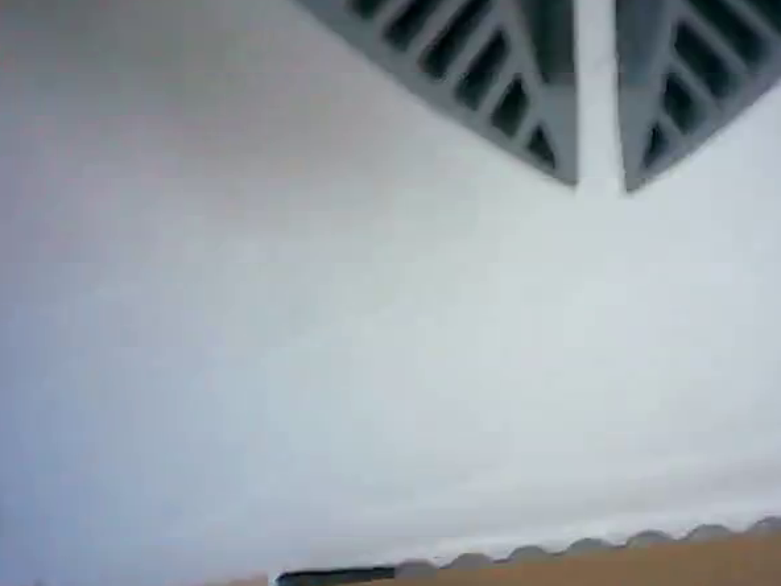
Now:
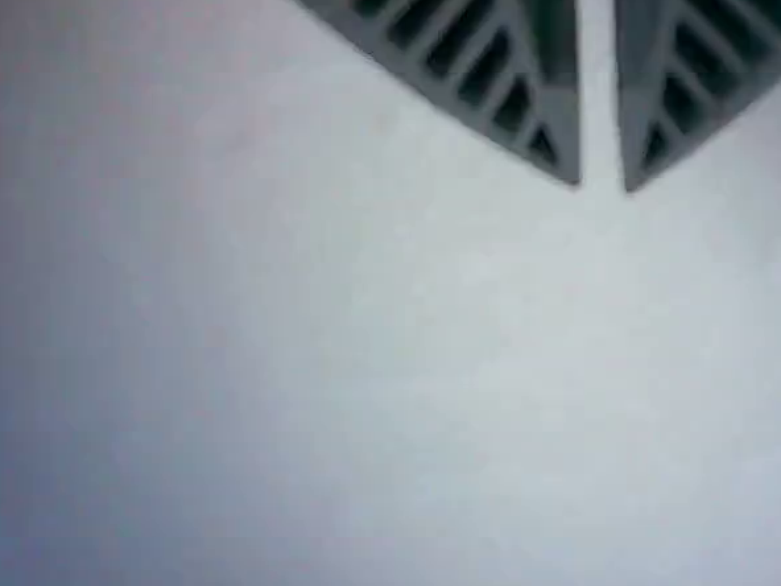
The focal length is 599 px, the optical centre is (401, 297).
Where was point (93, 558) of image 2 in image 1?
out of view
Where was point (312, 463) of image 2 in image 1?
[241, 533]
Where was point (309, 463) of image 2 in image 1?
[238, 533]
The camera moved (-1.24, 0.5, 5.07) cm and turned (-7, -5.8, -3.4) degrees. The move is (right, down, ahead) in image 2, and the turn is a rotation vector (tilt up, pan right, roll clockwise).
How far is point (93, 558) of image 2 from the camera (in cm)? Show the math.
Match in image 1: out of view, so can't triangulate
Estimated depth ≈ 15.7 cm
